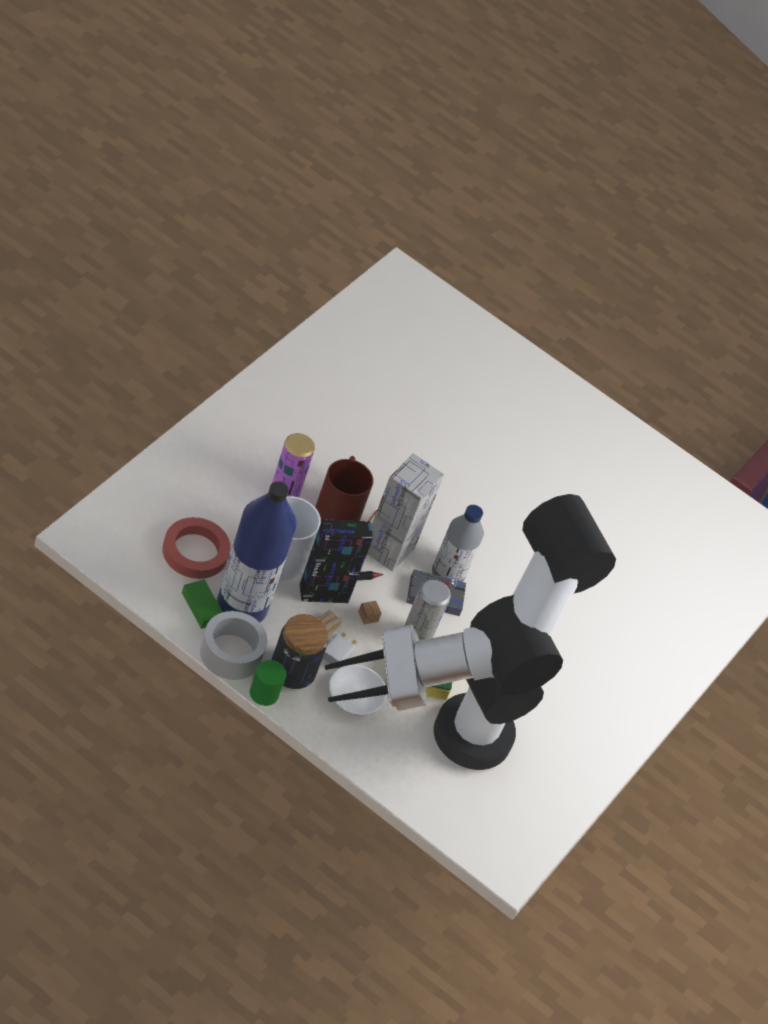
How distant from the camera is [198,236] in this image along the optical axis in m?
5.398

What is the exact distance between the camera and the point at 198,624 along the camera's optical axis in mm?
3724

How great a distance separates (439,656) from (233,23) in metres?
3.049

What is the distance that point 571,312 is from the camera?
553.7 cm

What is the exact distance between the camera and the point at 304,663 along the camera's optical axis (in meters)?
3.626

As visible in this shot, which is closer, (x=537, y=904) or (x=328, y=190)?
(x=537, y=904)

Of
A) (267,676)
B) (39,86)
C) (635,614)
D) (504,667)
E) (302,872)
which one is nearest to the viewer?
(504,667)

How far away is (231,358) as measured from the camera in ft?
16.987

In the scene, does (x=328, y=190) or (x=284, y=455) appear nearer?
(x=284, y=455)

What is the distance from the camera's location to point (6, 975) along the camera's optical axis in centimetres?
410.4

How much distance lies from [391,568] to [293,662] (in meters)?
0.335

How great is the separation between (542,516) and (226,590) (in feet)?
2.115

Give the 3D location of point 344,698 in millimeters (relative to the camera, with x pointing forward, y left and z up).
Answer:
(3341, 58, -276)

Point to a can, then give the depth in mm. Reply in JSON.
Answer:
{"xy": [428, 608], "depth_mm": 3706}

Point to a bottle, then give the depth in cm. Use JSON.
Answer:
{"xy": [258, 554], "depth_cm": 359.5}

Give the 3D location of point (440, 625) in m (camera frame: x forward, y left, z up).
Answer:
(3.841, -0.096, -0.193)

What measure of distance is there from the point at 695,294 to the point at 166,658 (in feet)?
6.010

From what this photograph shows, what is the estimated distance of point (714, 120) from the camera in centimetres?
613.8

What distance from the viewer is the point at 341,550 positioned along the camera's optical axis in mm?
3702
